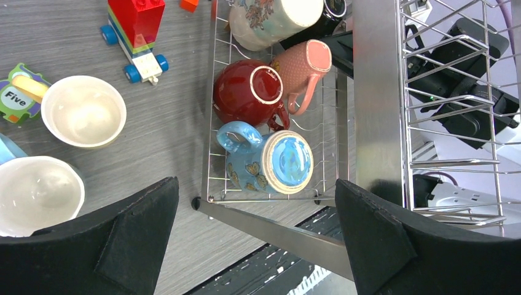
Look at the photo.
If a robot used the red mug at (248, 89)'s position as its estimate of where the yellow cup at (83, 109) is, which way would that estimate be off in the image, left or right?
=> right
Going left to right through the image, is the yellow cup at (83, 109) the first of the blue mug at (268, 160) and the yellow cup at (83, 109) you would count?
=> yes
